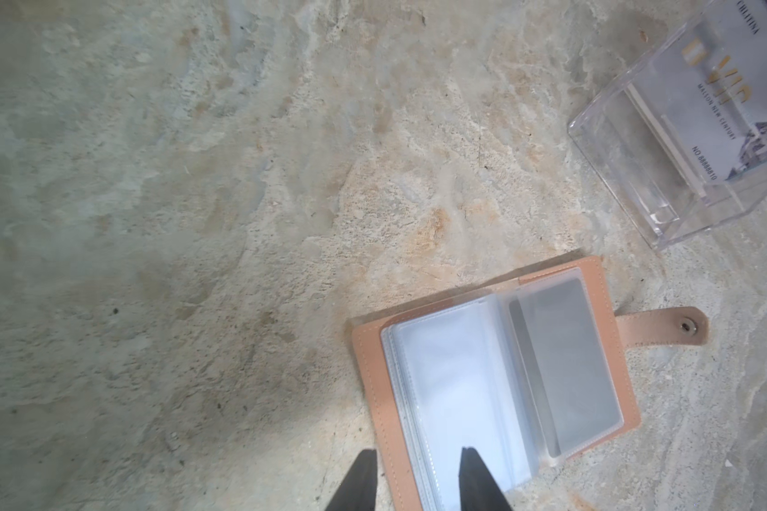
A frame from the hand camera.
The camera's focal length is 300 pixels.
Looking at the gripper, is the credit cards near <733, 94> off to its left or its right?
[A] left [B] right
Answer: [B] right
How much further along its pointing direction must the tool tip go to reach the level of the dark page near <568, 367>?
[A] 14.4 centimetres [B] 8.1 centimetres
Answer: [B] 8.1 centimetres
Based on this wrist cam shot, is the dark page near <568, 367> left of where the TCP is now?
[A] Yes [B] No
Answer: [B] No
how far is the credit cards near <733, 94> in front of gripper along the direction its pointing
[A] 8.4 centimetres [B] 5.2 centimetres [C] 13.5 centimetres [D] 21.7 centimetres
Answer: [C] 13.5 centimetres
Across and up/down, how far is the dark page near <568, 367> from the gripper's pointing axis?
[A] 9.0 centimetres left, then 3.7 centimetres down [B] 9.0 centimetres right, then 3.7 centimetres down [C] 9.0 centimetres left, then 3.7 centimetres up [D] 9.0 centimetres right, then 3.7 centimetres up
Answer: [B] 9.0 centimetres right, then 3.7 centimetres down
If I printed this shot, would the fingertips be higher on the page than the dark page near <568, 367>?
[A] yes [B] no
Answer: [B] no
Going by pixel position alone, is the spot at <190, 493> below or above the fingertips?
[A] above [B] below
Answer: [B] below
